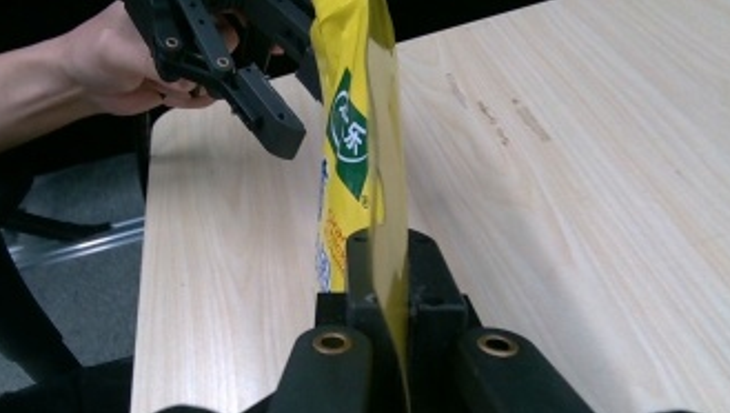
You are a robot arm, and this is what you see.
the spot at (156, 240) depth estimate - 33 cm
the spot at (169, 87) distance to camera - 29 cm
straight-line distance the spot at (156, 240) to the spot at (671, 129) - 35 cm
measured depth of the spot at (444, 367) - 8 cm
camera distance difference the spot at (187, 52) vs the spot at (453, 296) - 13 cm
the spot at (671, 129) z distance from camera - 32 cm
the spot at (513, 403) camera depth - 6 cm
